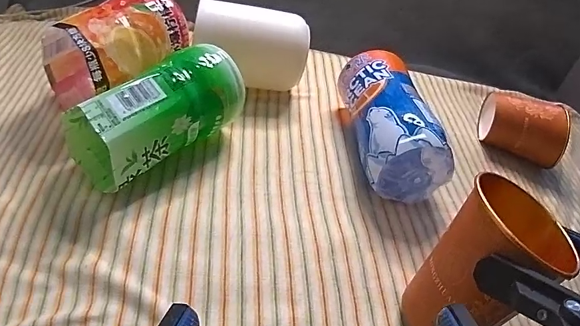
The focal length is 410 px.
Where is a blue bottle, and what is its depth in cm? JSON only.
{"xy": [396, 136], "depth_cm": 26.3}
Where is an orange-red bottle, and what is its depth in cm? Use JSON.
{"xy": [107, 46], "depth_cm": 23.1}
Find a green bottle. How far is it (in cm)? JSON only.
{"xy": [153, 116], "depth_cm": 22.0}
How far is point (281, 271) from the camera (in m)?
0.231
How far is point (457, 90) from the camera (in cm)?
46.2
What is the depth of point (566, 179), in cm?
40.1
